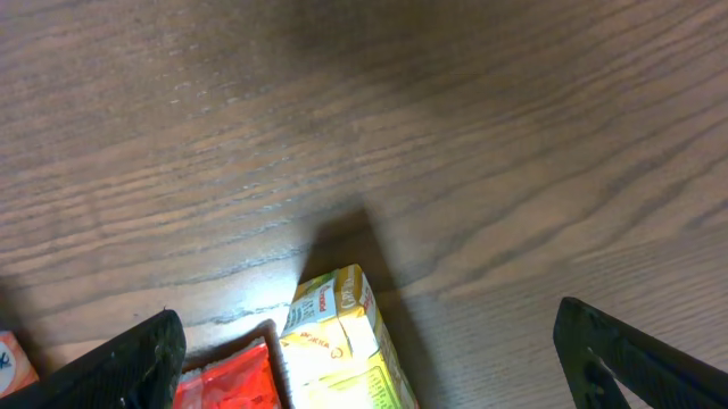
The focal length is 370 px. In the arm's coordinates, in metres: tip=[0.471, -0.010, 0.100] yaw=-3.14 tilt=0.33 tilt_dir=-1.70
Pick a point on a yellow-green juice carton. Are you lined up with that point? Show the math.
Yellow-green juice carton: at (340, 330)
Spot straight below the gripper: (352, 247)
Offset right in the picture ~ -0.005 m
Offset up in the picture ~ -0.022 m
Picture right, in the arm's axes = (cos(yaw), sin(yaw)) = (cos(-3.14), sin(-3.14)) = (-1.000, -0.002)
Picture up, in the arm's axes = (-sin(yaw), cos(yaw)) = (0.002, -1.000)
Move = offset right * picture right + offset up * picture up = -0.005 * (-1.000, -0.002) + (-0.022) * (0.002, -1.000) = (0.005, 0.022) m
Target = tip + move = (0.471, -0.010) + (0.005, 0.022) = (0.476, 0.012) m
Distance to move = sqrt(0.005**2 + 0.022**2) = 0.023 m
Lined up (within 0.02 m)? 0.023 >= 0.02, so no
